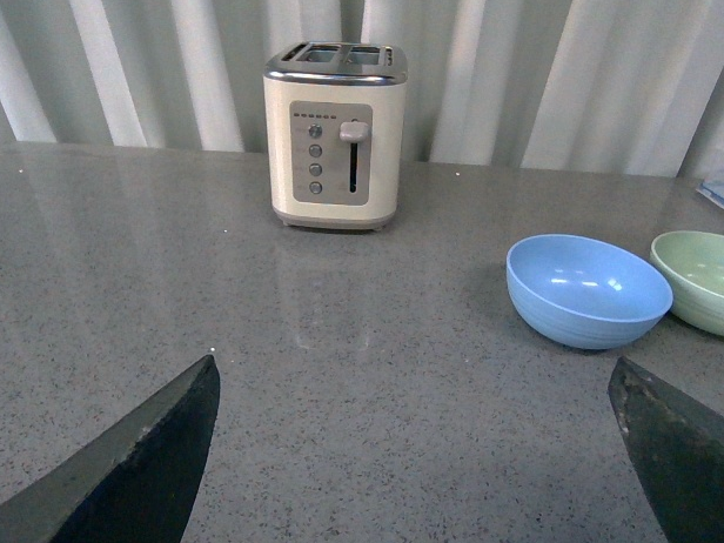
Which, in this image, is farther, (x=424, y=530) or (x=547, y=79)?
(x=547, y=79)

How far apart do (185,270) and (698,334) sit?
0.501 metres

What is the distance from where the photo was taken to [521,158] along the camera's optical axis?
2.610 ft

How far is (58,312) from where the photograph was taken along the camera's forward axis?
1.407 feet

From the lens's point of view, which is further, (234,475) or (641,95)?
(641,95)

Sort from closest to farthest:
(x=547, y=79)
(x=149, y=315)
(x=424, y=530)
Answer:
(x=424, y=530) → (x=149, y=315) → (x=547, y=79)

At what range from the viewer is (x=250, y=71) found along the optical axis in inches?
30.04

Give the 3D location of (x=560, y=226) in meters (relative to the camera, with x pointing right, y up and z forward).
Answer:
(0.259, 0.059, 0.610)

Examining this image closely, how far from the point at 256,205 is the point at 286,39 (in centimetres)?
27.9

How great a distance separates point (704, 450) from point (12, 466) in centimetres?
36.0

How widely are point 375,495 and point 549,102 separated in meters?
0.660

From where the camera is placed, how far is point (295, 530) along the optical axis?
0.259 meters

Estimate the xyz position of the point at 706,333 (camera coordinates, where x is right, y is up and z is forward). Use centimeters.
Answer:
(31.4, -5.6, 41.9)

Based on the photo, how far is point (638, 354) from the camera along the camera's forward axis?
1.291ft

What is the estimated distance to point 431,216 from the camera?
2.043ft

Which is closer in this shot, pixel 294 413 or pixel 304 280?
pixel 294 413

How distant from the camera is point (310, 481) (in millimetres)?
286

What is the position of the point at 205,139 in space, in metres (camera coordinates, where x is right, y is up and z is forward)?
(-0.274, 0.231, 0.820)

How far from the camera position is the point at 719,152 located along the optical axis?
0.709 meters

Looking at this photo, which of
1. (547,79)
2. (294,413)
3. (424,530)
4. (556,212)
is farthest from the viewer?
(547,79)

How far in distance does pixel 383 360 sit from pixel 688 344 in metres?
0.269

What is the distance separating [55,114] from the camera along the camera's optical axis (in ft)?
2.708

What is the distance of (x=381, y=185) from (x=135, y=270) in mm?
278
